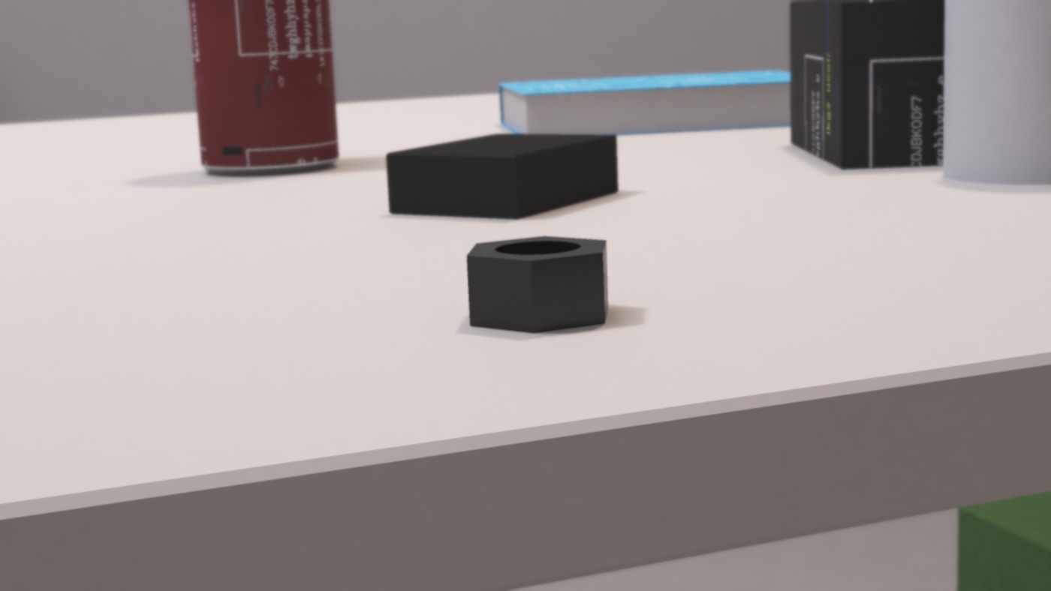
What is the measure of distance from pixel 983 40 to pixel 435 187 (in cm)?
21.3

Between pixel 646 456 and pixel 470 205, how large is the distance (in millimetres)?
273

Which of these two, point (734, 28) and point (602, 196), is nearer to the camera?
point (602, 196)

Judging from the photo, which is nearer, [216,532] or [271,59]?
[216,532]

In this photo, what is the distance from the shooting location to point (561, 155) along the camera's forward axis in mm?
558

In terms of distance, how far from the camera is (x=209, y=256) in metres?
0.48

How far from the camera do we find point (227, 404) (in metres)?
0.30

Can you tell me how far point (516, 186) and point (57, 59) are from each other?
3298 mm

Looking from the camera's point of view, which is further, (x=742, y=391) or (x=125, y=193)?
(x=125, y=193)

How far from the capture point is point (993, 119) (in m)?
0.57

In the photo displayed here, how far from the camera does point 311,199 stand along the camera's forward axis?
0.62 m

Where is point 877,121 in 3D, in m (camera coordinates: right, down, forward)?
(0.148, -0.073, 0.640)

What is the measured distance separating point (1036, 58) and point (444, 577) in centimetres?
38.2

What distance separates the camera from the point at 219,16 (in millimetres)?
696

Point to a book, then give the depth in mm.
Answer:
(648, 104), 849 mm

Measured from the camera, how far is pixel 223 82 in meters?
0.70

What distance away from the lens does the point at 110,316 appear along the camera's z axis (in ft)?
1.28

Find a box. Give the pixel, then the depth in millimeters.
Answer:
(501,175), 534 millimeters

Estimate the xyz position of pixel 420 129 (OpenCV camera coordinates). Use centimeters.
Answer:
(-6.5, -10.3, 94.7)
